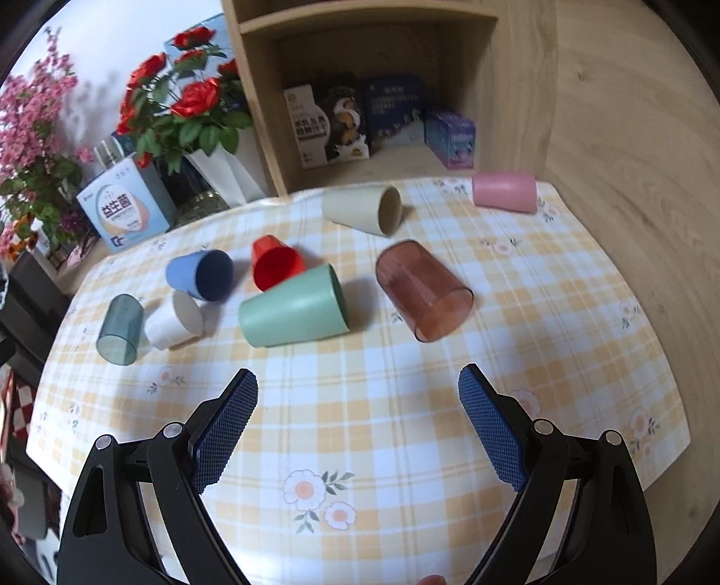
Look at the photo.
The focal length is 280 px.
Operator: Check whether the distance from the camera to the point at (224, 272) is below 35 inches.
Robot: yes
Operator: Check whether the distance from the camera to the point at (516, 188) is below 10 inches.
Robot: no
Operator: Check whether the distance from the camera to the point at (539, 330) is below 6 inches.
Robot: no
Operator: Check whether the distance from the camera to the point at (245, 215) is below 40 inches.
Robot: yes
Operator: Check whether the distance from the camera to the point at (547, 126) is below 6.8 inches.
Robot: no
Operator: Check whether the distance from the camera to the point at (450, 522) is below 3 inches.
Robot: no
